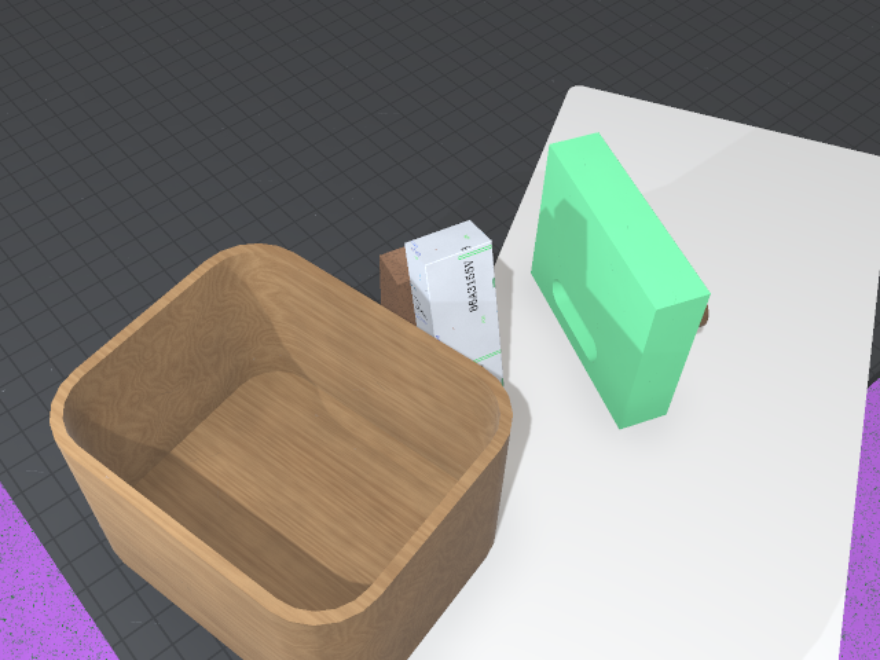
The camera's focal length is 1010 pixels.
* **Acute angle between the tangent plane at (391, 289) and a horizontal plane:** 90°
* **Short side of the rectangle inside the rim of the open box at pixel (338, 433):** 0.193 m
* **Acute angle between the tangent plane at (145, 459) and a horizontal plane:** 90°
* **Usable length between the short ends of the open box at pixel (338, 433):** 0.239 m
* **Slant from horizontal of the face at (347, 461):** 0°
